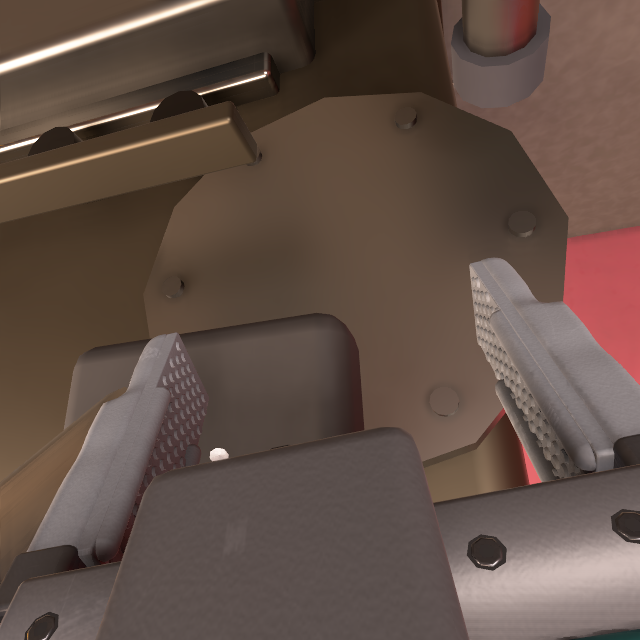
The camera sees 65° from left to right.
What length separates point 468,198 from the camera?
0.489 m

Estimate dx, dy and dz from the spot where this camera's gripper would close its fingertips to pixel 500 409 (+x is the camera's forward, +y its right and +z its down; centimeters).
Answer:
(25.1, 14.4, 6.8)

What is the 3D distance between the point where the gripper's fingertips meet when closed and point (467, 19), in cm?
30.4

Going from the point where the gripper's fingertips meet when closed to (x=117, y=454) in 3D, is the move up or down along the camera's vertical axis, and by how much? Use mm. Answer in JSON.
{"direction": "down", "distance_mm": 25}

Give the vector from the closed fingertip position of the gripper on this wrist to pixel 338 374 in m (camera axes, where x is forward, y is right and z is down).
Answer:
(0.032, 0.004, 0.016)

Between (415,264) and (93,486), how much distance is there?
1.341 ft

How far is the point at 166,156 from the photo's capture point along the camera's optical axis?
18.46 inches

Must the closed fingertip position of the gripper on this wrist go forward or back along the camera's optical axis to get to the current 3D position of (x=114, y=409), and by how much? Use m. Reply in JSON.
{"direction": "back", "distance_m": 0.032}

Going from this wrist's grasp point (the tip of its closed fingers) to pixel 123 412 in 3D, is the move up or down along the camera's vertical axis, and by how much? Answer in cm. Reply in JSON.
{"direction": "down", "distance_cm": 1.8}

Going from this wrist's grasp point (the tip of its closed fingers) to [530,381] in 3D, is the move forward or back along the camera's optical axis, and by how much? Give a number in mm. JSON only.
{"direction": "back", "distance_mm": 56}

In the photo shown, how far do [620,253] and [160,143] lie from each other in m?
2.131

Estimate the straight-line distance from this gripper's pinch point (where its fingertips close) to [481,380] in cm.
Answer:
29.9

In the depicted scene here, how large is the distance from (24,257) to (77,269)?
0.107 metres

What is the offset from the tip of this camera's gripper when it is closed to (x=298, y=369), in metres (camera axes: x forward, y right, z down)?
(0.033, -0.011, 0.014)

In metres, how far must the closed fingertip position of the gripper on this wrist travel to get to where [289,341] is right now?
0.041

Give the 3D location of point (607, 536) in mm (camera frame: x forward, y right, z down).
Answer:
(61, 35, 26)

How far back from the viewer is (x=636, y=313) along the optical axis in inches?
77.48

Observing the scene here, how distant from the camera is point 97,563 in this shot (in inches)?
3.68

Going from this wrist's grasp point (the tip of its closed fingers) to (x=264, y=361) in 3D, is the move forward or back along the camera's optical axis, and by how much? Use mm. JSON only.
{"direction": "forward", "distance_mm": 38}

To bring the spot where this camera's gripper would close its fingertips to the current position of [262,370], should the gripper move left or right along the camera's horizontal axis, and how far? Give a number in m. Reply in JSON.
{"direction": "left", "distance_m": 0.025}
